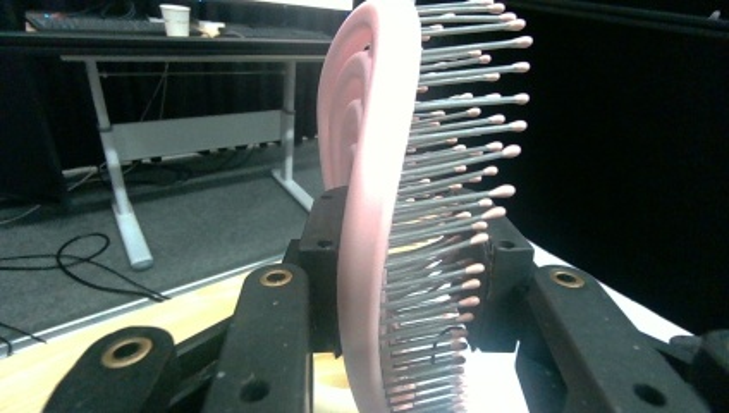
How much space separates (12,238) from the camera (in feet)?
4.453

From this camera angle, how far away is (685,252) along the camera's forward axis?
88.1cm

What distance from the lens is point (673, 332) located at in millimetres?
463

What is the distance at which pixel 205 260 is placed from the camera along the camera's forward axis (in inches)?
55.45

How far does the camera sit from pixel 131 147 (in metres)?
1.461

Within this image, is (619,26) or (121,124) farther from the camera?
(121,124)

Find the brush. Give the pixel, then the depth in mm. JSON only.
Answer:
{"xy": [370, 172], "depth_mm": 66}

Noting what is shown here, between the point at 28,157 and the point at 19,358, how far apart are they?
1.278 meters

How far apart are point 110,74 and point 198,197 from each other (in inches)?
23.99

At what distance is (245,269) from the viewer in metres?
1.397

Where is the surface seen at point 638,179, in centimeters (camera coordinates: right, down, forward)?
(68.6, -6.8, 92.7)

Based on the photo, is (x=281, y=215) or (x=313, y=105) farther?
(x=313, y=105)

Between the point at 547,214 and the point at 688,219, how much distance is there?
0.334m

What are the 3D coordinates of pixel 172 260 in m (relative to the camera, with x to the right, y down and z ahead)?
(-0.710, 0.198, 1.377)

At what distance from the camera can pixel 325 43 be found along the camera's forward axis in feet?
3.719

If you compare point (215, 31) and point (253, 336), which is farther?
point (215, 31)

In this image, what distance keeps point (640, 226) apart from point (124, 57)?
51.28 inches

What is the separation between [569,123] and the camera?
1.033 m
